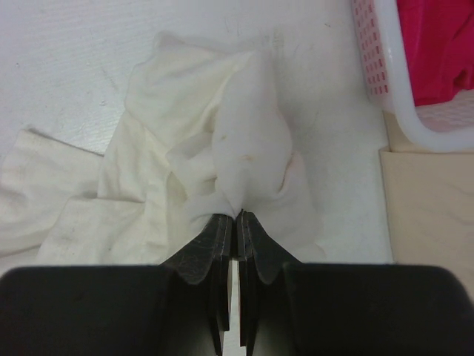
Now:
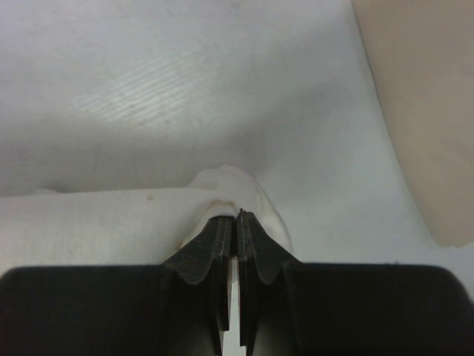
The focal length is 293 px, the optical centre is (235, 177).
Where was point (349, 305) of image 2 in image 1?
on the gripper
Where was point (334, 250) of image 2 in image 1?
hidden
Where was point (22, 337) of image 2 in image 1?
on the gripper
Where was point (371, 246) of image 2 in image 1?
hidden
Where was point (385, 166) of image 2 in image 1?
hidden
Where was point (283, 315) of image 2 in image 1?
on the gripper
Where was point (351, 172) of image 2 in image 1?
hidden
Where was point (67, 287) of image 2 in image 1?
on the gripper
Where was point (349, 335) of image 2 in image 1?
on the gripper
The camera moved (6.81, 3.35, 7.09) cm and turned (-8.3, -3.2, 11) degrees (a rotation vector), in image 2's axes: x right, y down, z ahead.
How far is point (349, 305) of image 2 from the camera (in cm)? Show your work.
Match in image 1: it moves with the camera, so can't triangulate
Depth by eye ≈ 2.9 cm
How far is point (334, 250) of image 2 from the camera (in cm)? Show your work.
Match in image 1: hidden, so can't triangulate
Depth by eye ≈ 27.6 cm
